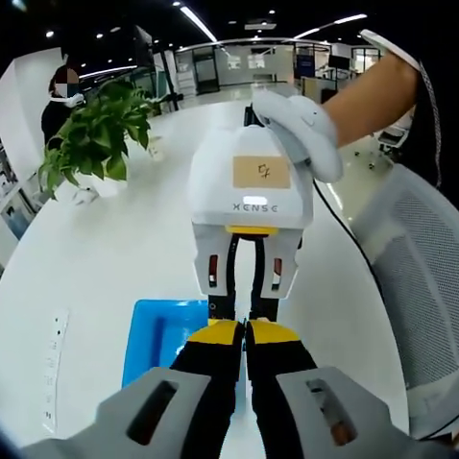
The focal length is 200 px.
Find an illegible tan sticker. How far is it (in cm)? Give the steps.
Location: (253, 171)
Edges: (233, 171), (288, 171)
Span in pixels = 288 − 233 = 55 px
Real span ≈ 2.5 cm
Depth = focal length × real span ÷ span in pixels = 200 × 2.5 ÷ 55 = 9.1 cm
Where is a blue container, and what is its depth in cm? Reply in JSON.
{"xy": [164, 324], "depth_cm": 26.5}
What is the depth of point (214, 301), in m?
0.16
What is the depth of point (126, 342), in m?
0.24
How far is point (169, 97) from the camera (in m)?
1.35
